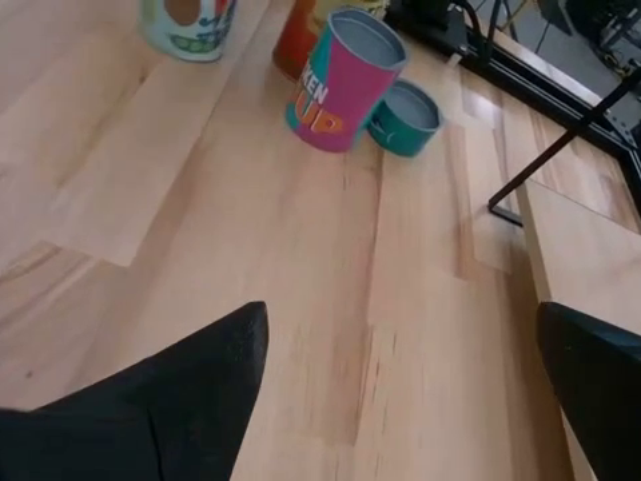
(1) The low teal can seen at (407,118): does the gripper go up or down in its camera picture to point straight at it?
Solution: Up
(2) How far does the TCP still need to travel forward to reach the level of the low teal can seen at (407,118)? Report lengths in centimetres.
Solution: 29.5 centimetres
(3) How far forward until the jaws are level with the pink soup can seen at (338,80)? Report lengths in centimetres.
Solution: 22.4 centimetres
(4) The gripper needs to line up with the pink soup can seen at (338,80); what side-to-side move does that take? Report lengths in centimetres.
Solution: 3.2 centimetres to the left
